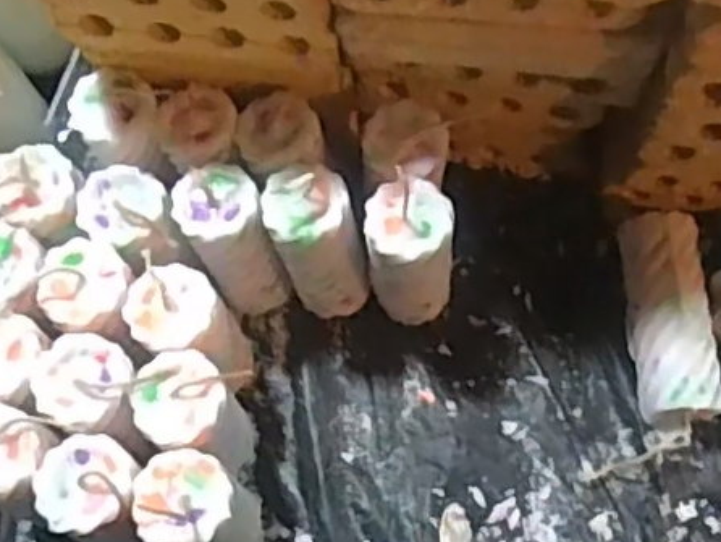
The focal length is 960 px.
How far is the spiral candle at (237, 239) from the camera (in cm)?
62.2
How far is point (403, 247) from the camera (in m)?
0.593
